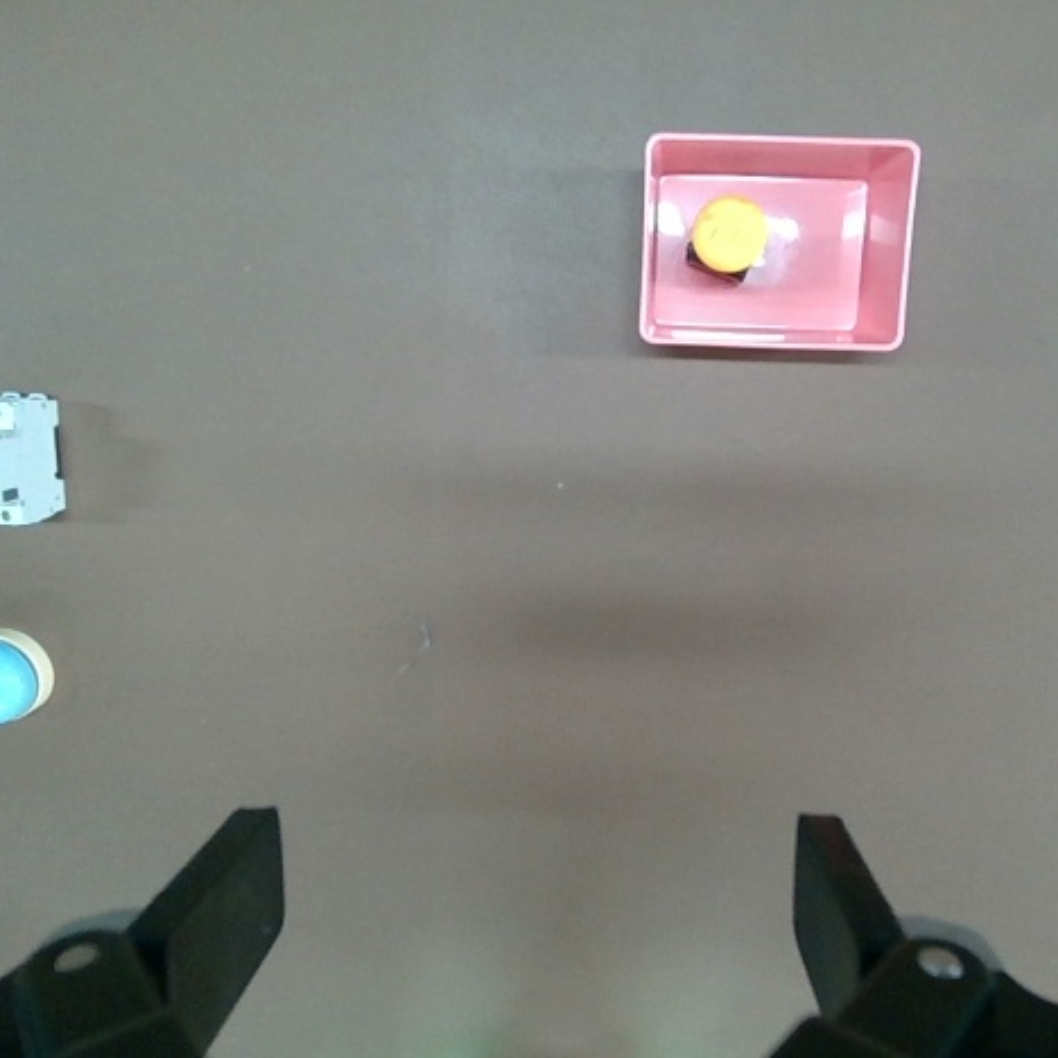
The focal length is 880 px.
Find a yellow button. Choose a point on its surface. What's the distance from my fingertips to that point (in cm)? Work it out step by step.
Where the fingertips would meet: pixel (547, 837), depth ~ 16.4 cm
Yellow button: pixel (731, 231), depth ~ 45.6 cm
Forward = object depth - fingertip depth = 45.6 - 16.4 = 29.2 cm
Right of the fingertips ~ 7.7 cm
Down from the fingertips ~ -21.0 cm
Straight-line distance = sqrt(forward**2 + right**2 + down**2) = sqrt(29.2**2 + 7.7**2 + (-21.0)**2) = 36.8 cm
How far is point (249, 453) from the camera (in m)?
0.571
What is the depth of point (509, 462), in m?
0.569
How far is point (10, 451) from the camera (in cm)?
52.7
